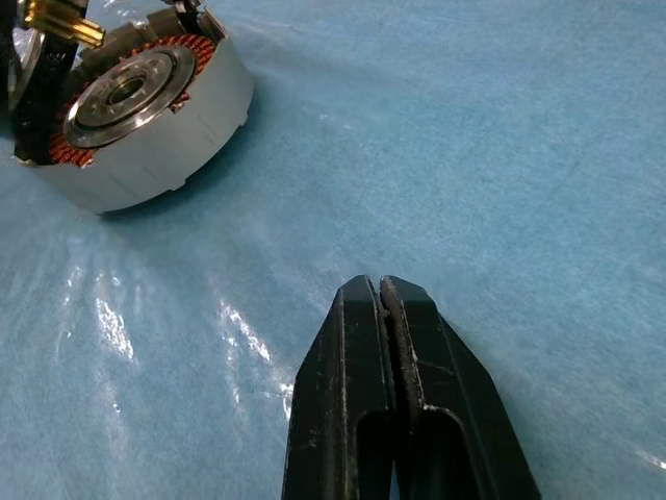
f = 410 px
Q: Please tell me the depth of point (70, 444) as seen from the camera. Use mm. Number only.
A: 113
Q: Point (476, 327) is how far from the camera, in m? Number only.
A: 0.097
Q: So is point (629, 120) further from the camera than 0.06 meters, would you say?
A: yes
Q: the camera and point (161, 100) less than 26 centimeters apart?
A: yes
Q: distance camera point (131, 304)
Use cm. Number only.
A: 13.4
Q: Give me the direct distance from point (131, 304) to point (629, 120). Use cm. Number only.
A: 15.9
